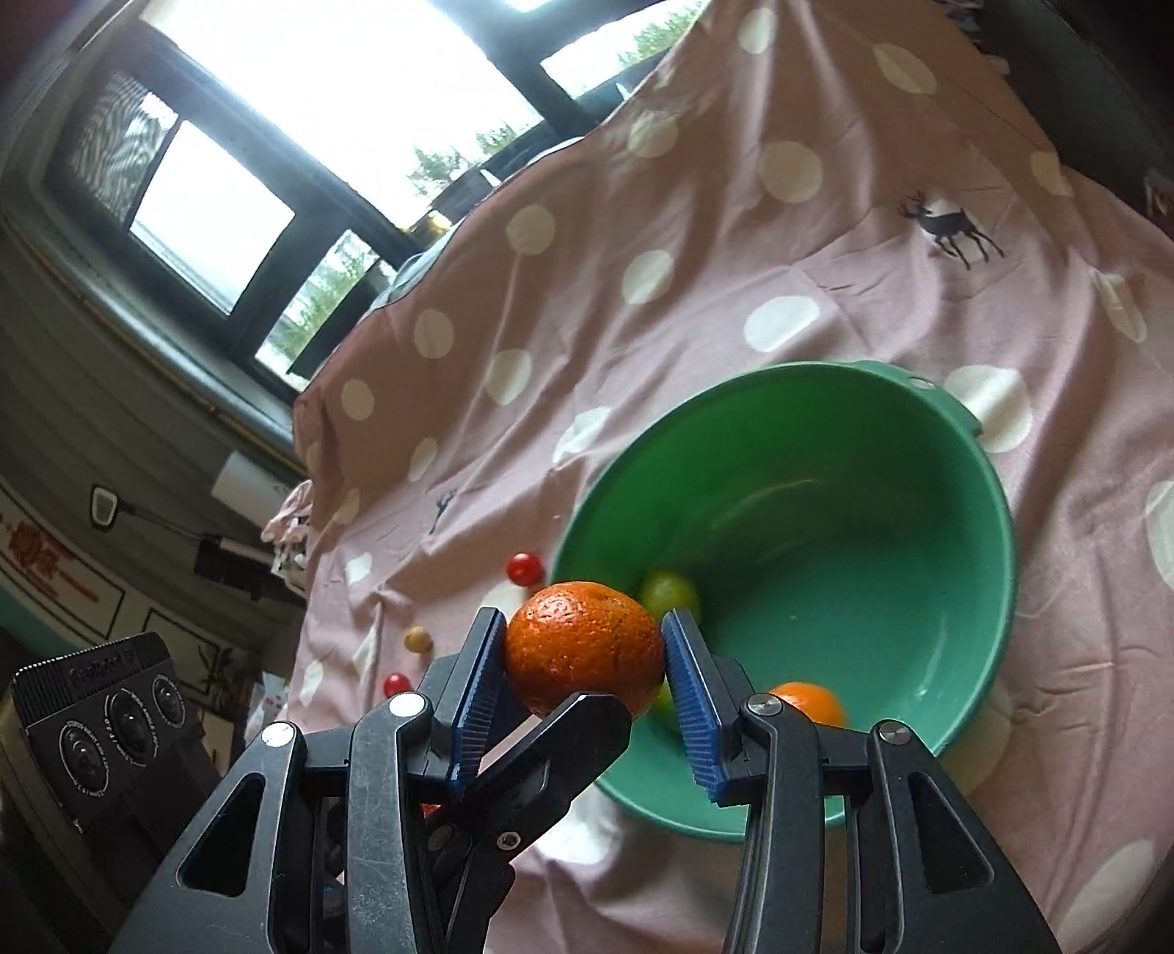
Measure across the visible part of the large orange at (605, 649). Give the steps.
Real size ≈ 3.9 cm
Endpoints: (505, 648), (662, 650)
Apparent size = √((662 − 505)² + (650 − 648)²) = 157 px
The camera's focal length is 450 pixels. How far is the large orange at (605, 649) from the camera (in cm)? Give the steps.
Distance = focal length × real size ÷ apparent size = 450 × 3.9 ÷ 157 = 11.2 cm
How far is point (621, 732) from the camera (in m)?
0.09
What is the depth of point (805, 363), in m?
0.19
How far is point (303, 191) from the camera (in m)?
0.82
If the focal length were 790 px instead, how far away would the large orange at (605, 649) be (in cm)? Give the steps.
Distance = focal length × real size ÷ apparent size = 790 × 3.9 ÷ 157 = 19.6 cm
